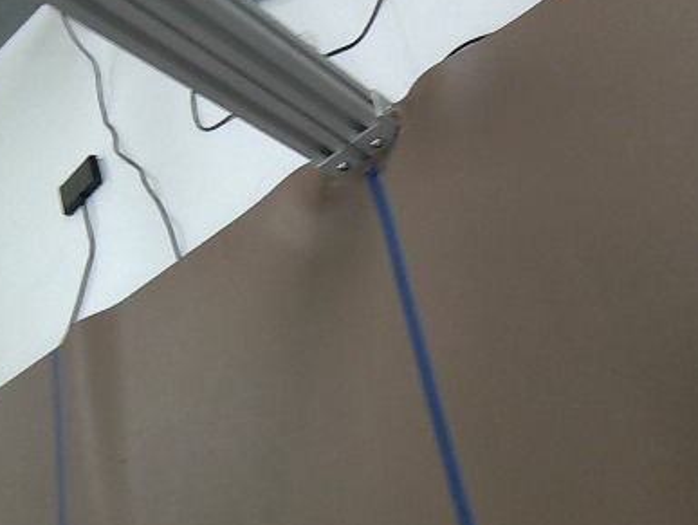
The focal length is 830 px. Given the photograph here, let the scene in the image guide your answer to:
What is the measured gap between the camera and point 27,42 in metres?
1.334

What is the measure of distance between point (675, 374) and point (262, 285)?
1.117 feet

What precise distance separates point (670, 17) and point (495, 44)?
125 millimetres

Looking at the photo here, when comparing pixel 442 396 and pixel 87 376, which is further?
pixel 87 376

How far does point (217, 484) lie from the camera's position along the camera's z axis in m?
0.641

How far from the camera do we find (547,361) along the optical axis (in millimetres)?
493

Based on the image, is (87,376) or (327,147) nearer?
(327,147)

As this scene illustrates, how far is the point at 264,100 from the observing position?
56.3 cm

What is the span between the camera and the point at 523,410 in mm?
494

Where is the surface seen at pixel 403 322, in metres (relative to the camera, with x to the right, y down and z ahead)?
(0.037, 0.041, 0.572)

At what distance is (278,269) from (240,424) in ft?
0.409

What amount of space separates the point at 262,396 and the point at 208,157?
1.291 feet

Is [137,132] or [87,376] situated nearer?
[87,376]

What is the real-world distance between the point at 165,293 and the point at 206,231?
17.6 cm

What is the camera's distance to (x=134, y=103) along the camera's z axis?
1085 millimetres

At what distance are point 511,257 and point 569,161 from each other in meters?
0.070

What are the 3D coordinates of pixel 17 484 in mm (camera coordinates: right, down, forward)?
(-319, 214, 812)

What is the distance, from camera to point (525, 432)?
0.488 meters

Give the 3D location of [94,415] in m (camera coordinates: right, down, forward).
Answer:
(-0.230, 0.140, 0.764)

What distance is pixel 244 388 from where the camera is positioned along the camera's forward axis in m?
0.652

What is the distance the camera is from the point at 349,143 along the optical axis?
61.5cm

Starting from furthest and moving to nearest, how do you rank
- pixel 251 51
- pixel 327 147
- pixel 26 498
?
pixel 26 498, pixel 327 147, pixel 251 51

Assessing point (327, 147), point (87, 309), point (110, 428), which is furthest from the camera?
point (87, 309)
